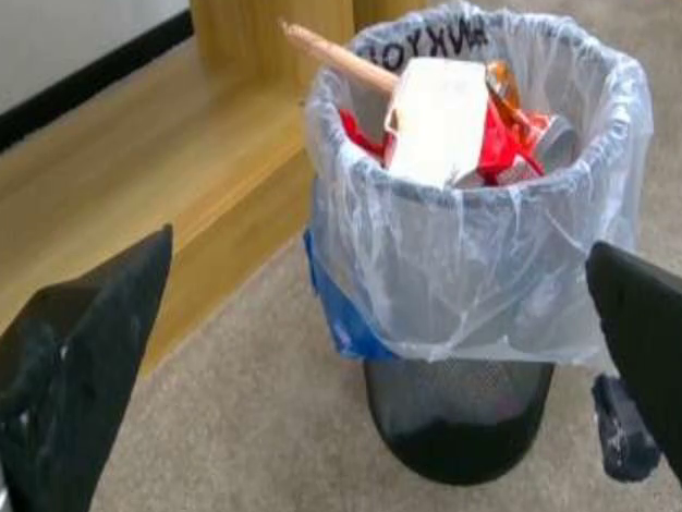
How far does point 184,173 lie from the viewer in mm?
726

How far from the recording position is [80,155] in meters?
0.792

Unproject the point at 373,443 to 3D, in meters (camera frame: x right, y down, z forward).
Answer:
(0.035, 0.149, 0.563)

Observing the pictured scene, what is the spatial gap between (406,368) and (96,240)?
0.405 metres

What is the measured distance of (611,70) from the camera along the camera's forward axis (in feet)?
1.399

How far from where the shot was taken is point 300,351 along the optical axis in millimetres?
643

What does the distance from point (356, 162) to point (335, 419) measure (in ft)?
0.924

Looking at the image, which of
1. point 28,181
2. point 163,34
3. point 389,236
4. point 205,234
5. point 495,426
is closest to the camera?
point 389,236

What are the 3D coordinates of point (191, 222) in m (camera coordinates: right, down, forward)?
(-0.183, -0.031, 0.657)

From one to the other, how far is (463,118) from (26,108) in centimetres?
96.6

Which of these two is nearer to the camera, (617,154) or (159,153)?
(617,154)

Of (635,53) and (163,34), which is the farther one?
(163,34)

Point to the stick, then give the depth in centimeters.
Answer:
(340,55), 45.2 centimeters

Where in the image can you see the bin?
(470, 224)

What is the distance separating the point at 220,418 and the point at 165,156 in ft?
1.039

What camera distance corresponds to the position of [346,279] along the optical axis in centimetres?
41.0

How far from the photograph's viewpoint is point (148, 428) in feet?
1.946

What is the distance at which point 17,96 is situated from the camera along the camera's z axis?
102.7cm

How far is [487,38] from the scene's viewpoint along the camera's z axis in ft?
1.660
